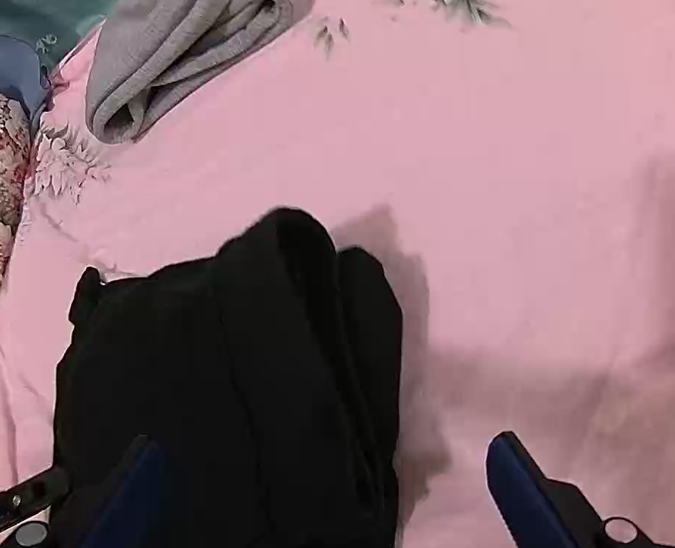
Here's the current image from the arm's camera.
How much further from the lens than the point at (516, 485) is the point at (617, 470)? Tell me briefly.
About 3.8cm further away.
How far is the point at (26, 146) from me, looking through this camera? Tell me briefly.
61.9cm or so.
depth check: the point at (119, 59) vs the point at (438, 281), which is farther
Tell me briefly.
The point at (119, 59), I'd say.
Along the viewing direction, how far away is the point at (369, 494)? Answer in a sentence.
The depth is 13.8cm.
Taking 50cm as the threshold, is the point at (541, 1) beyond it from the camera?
No
